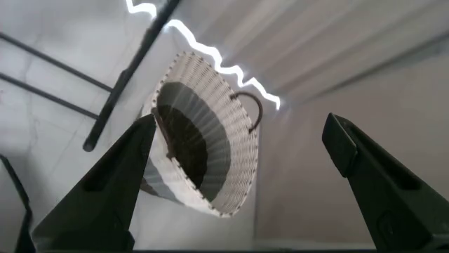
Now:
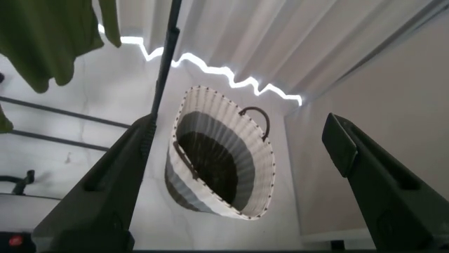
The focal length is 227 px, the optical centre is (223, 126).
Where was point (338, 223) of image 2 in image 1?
[297, 233]
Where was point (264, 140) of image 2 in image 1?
[250, 131]
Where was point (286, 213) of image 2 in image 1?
[244, 214]
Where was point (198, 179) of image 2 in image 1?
[173, 159]
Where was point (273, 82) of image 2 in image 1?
[258, 78]
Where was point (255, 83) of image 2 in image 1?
[240, 73]
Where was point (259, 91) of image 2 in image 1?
[243, 82]
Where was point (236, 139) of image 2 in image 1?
[217, 125]
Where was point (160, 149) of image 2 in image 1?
[124, 116]
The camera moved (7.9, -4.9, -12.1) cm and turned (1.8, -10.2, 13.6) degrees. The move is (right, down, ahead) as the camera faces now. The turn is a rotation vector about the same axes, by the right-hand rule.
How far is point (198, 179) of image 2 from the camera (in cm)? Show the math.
In image 1: (173, 159)
Lens distortion: small
Corrected for the turn = (173, 159) rotated by (-1.8, 10.2, -13.6) degrees = (223, 172)
Shift in x = 223 - 198 = 25 px
Pixels from centre = 223 - 223 = 0 px
Depth = (focal length * move right - pixels from centre * move ahead) / shift = (227 * 7.9 - 0 * (-12.1)) / 25 = (1793.3 - 0) / 25 = 1793.3 / 25 = 71.7 cm
